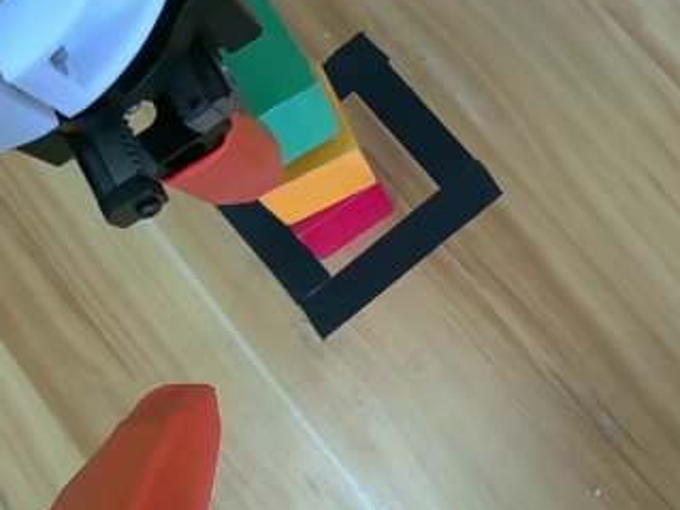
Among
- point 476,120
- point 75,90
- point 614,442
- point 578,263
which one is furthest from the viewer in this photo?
point 476,120

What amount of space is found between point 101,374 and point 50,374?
2.5 cm

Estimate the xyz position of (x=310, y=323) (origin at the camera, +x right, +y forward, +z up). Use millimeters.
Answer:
(-13, 375, -31)

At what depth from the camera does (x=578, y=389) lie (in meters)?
0.342

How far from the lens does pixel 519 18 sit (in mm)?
387

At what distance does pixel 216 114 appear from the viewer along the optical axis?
202mm

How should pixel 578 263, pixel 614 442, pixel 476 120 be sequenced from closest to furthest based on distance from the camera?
1. pixel 614 442
2. pixel 578 263
3. pixel 476 120

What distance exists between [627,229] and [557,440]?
0.314 feet

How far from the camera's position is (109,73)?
162 mm

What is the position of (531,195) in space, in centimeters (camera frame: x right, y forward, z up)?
(8.4, 36.6, 2.6)

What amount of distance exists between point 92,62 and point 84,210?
0.265 meters

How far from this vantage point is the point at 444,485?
0.345 metres

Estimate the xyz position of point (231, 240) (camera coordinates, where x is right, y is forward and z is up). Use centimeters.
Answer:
(-4.9, 39.3, 0.6)

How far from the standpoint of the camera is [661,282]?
0.344 m

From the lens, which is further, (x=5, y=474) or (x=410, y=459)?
(x=5, y=474)

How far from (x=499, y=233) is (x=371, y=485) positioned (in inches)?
4.83

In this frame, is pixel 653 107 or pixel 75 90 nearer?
pixel 75 90

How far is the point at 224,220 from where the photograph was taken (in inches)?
15.59

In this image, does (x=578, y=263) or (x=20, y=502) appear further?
(x=20, y=502)

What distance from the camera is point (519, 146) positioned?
37.3cm

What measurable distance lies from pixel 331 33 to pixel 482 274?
13.5cm

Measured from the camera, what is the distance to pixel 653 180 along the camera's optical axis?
0.355 metres

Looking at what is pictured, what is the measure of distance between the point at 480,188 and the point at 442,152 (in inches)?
0.96
